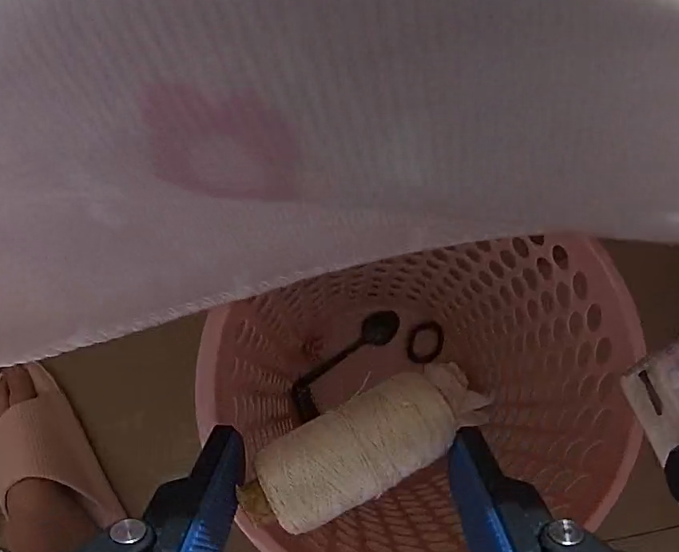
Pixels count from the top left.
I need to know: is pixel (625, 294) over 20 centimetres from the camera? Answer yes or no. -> yes
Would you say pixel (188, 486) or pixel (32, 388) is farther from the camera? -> pixel (32, 388)
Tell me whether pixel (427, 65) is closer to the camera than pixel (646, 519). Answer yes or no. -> yes
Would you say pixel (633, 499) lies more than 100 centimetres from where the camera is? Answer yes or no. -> no
